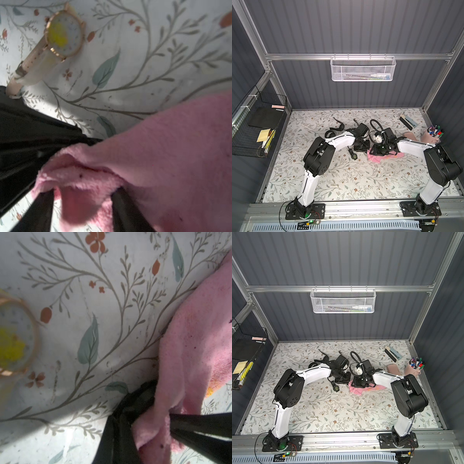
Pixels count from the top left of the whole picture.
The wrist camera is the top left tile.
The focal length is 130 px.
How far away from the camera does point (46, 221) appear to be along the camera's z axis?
69 mm

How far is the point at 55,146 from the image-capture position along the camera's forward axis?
3.17 inches

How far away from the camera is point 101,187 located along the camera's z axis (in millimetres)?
82

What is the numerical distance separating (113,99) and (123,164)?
0.162 feet

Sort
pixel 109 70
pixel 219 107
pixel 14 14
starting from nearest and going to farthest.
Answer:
pixel 219 107
pixel 109 70
pixel 14 14

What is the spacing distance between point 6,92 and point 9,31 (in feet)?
0.24

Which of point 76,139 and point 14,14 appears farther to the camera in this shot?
point 14,14

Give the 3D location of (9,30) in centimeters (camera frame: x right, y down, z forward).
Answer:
(-13.2, -10.1, 13.5)

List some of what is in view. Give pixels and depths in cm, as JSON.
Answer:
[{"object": "floral mat", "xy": [165, 50], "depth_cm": 9.6}, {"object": "rose-gold watch", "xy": [67, 33], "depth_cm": 10.0}]

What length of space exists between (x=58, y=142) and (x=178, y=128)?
0.07m

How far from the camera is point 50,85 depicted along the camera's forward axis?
127mm

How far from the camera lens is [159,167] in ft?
0.28

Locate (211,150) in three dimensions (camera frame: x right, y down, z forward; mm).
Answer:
(48, 17, 82)

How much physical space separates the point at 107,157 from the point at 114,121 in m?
0.04

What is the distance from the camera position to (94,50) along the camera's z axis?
0.357ft

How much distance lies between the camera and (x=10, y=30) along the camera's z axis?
13.4 centimetres

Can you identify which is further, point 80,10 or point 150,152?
point 80,10

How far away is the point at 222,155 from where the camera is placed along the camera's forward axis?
0.08 metres
